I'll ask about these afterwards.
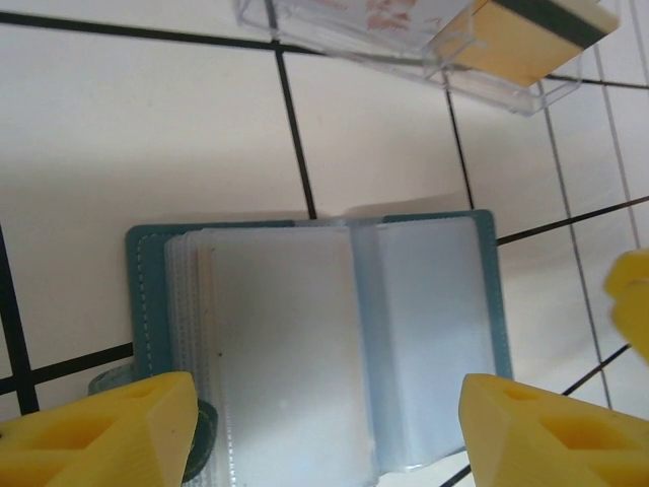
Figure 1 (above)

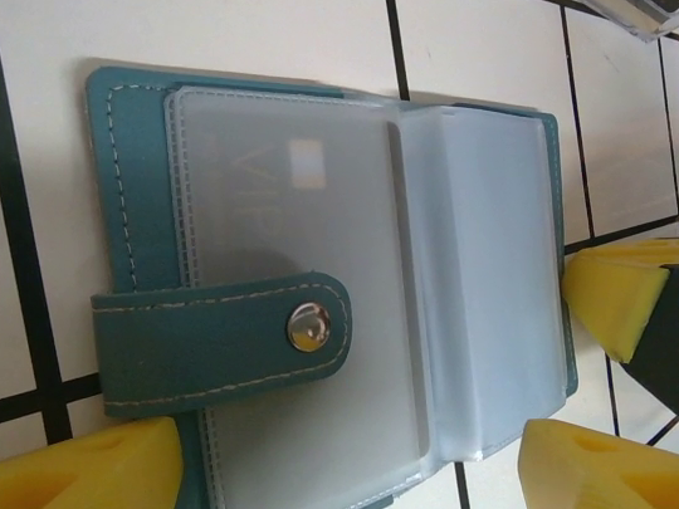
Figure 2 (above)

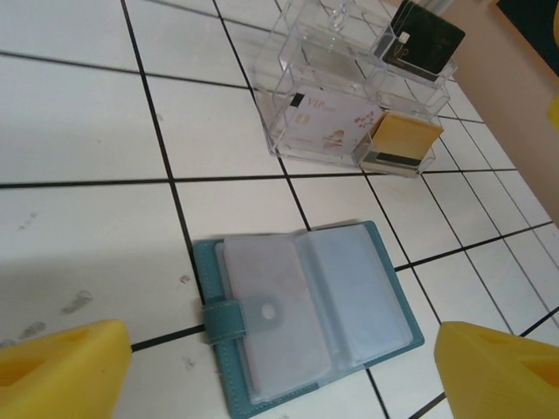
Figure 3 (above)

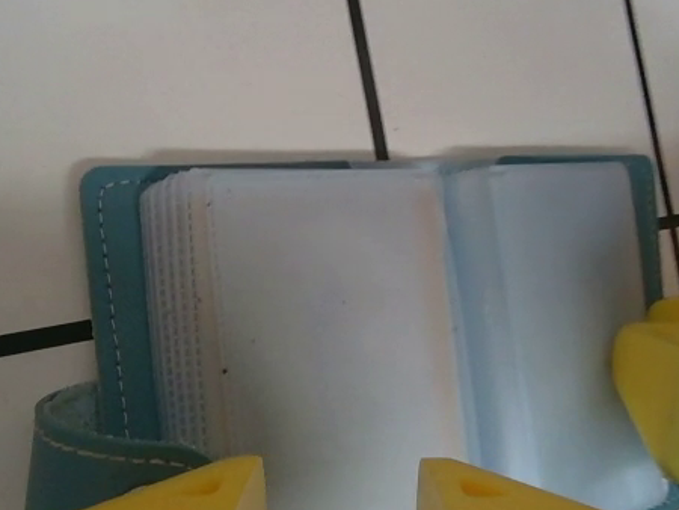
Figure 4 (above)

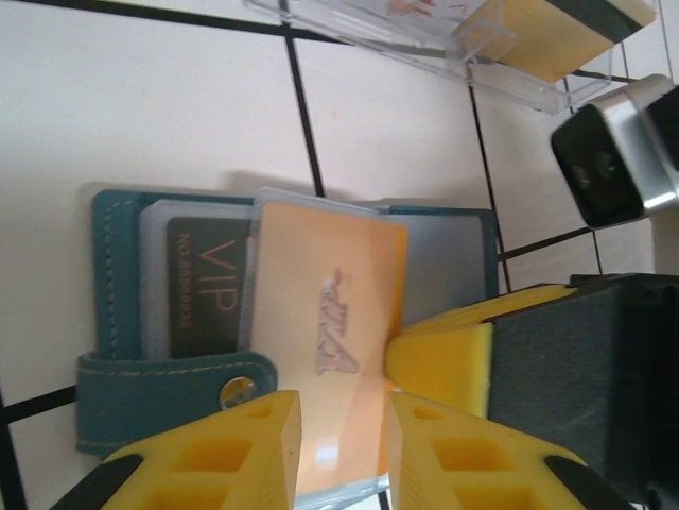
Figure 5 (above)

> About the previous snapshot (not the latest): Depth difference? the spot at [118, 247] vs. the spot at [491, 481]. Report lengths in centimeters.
About 3.5 cm
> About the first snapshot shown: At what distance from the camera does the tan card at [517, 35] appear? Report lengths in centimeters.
About 20.2 cm
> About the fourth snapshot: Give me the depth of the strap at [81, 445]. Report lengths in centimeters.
About 8.7 cm
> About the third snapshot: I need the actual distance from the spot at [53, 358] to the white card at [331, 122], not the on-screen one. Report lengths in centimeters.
About 27.5 cm
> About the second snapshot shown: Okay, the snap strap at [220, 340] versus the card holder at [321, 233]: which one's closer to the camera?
The snap strap
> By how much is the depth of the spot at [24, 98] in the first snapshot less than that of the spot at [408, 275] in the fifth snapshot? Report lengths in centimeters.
4.2 cm
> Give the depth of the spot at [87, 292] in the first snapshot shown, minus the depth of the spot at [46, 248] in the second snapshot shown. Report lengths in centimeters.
2.8 cm
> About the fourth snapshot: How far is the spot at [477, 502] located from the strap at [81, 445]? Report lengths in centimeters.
About 5.8 cm
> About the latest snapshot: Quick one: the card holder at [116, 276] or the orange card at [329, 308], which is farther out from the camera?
The orange card
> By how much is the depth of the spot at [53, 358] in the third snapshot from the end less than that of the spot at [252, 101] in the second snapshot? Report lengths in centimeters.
3.5 cm
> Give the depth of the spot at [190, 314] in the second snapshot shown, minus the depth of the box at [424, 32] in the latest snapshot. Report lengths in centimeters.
-9.9 cm
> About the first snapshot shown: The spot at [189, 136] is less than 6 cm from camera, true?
No
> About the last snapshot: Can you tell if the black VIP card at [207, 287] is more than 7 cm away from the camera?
Yes
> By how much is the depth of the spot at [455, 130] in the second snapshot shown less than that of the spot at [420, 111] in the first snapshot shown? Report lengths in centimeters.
6.5 cm
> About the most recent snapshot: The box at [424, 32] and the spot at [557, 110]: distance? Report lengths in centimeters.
About 11.4 cm
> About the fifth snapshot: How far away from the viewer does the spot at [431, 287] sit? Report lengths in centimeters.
About 16.2 cm
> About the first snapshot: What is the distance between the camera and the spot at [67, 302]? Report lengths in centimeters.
About 11.2 cm
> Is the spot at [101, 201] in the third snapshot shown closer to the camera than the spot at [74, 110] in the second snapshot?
No
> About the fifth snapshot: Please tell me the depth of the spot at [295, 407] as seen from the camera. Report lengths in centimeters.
About 8.5 cm
